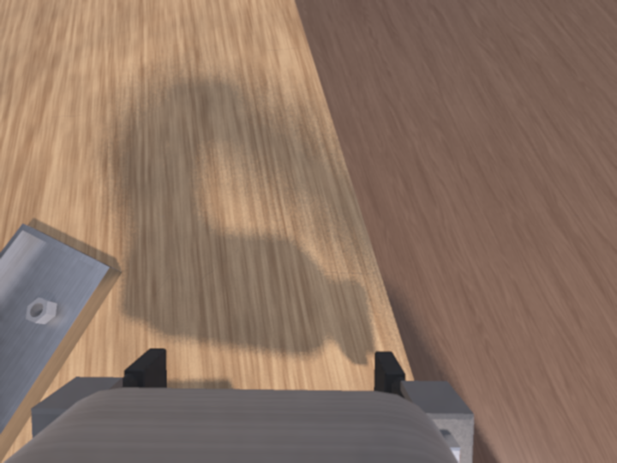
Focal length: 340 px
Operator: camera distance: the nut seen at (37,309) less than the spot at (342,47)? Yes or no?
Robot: yes
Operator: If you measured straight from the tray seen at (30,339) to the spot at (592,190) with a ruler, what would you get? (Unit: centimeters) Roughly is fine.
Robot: 111 cm
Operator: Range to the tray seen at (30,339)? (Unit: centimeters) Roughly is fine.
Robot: 19 cm
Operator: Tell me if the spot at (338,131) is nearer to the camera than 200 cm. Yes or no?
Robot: yes
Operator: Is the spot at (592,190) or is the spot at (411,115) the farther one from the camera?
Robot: the spot at (411,115)
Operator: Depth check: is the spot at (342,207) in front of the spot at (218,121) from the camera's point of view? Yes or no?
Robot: yes
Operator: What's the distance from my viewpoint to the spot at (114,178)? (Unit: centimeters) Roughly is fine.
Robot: 23 cm
